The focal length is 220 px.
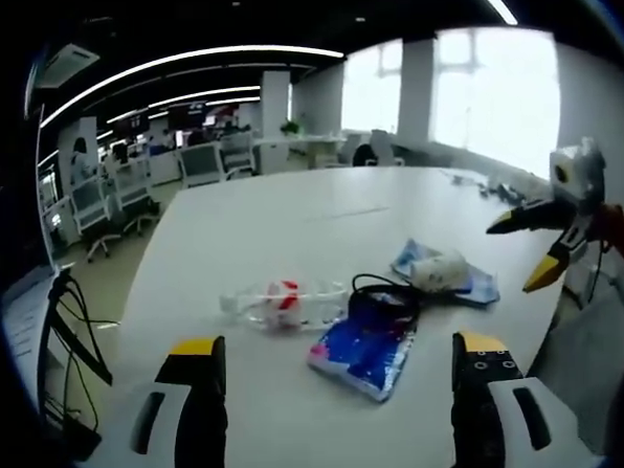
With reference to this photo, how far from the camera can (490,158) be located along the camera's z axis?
176.4 centimetres

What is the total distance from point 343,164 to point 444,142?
4.527ft

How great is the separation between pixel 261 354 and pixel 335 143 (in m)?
3.50

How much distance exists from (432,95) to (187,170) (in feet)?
10.16

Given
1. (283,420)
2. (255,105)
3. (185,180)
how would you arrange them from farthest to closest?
(255,105), (185,180), (283,420)

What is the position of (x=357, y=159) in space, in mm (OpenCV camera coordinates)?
(531, -893, 2515)

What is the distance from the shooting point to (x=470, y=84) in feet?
5.53

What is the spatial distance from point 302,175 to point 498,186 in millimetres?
1123

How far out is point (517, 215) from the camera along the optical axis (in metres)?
0.20

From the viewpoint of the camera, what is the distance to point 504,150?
158.7 cm

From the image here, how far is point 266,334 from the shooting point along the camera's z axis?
27.7cm

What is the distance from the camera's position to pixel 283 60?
4142mm

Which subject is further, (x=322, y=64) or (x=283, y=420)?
(x=322, y=64)

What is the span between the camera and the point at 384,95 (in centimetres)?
312.2

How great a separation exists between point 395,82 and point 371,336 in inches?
152.12

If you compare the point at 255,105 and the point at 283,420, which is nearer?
the point at 283,420

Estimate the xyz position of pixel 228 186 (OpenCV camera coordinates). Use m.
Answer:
(-0.370, -0.209, 0.920)

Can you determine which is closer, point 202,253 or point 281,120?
point 202,253

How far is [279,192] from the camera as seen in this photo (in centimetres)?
82.5

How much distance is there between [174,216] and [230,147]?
2587 millimetres

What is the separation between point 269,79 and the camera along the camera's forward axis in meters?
4.74

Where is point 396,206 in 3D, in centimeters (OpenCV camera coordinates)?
(27.8, -9.2, 69.7)

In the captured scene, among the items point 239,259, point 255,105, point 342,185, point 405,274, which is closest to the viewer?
point 405,274
